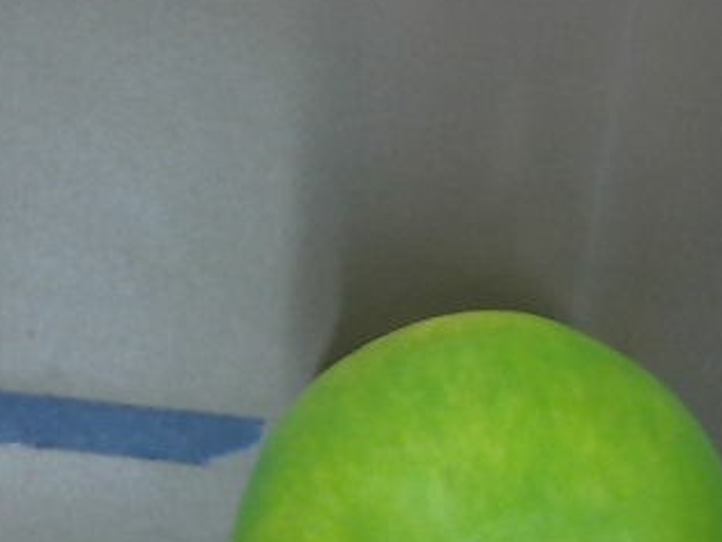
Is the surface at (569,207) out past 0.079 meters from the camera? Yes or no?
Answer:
yes
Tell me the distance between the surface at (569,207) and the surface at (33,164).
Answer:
0.087 meters
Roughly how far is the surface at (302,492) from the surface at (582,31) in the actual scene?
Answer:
0.082 meters
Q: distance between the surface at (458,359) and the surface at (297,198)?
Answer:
0.045 meters
